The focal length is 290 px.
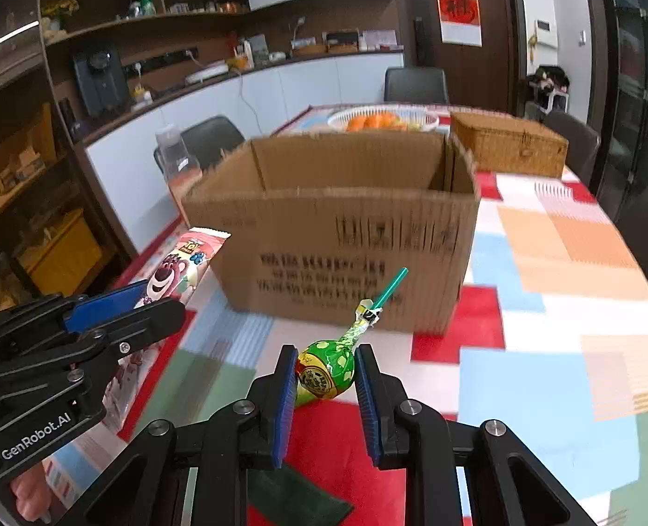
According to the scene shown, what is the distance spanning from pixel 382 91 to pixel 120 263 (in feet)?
6.117

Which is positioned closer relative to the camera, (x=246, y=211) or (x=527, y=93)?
(x=246, y=211)

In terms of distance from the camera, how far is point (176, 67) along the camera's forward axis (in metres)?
1.326

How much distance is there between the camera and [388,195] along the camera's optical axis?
16.7 cm

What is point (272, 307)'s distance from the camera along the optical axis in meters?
0.287

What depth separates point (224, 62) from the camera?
1442mm

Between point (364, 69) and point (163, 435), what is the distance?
2.094m

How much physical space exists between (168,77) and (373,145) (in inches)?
69.39

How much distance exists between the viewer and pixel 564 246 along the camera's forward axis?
1.027 ft

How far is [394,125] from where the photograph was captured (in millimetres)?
569

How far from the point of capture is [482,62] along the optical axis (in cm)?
162.6

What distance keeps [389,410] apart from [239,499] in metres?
0.048

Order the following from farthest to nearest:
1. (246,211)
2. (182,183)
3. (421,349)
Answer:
1. (182,183)
2. (421,349)
3. (246,211)

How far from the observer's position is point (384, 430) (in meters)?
0.067

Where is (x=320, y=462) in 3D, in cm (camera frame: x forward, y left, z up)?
(18.6, 0.3, -15.7)

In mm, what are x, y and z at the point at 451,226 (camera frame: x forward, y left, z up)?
(168, -80, 24)

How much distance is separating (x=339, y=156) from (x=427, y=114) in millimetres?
476

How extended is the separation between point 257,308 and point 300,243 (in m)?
0.116

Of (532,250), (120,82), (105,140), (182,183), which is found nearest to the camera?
(532,250)

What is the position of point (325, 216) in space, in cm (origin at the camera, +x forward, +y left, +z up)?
(19.0, -0.1, 3.1)

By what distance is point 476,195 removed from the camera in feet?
0.517

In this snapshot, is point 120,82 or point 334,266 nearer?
point 334,266

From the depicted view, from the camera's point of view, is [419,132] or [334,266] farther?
[419,132]
